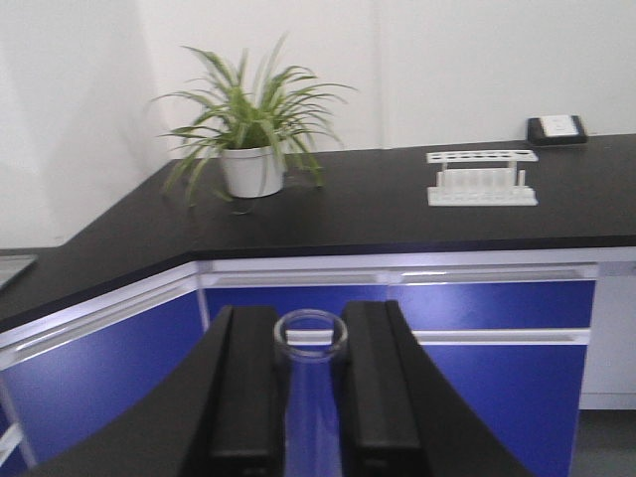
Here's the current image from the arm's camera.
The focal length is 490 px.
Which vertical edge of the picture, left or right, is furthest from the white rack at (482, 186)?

left

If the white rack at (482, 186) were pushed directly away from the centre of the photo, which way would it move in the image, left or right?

right

